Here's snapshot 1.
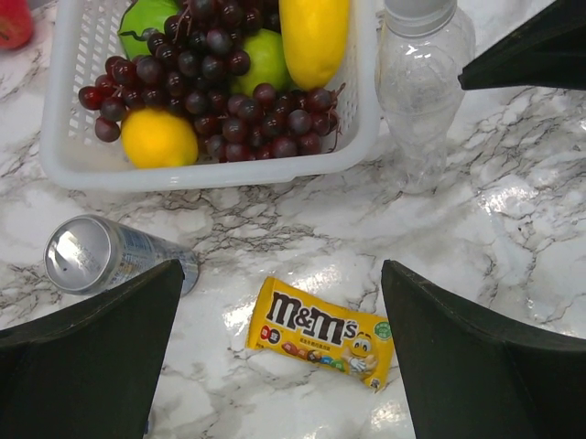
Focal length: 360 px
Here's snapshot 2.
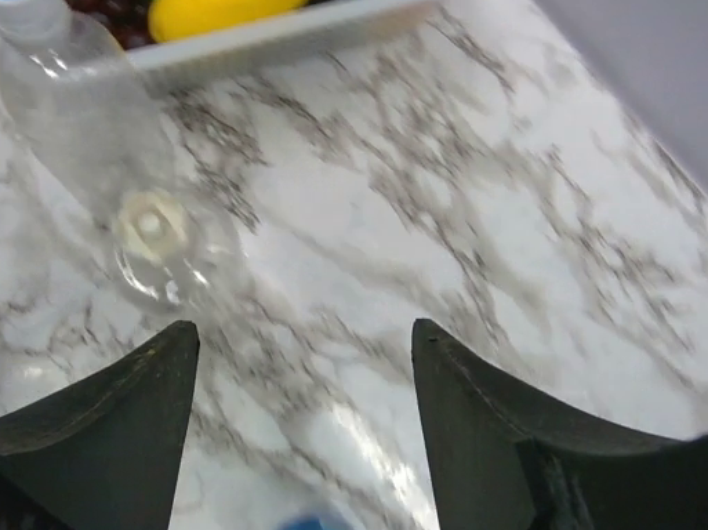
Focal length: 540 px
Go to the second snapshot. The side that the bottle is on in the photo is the left.
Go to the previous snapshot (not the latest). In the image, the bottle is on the right.
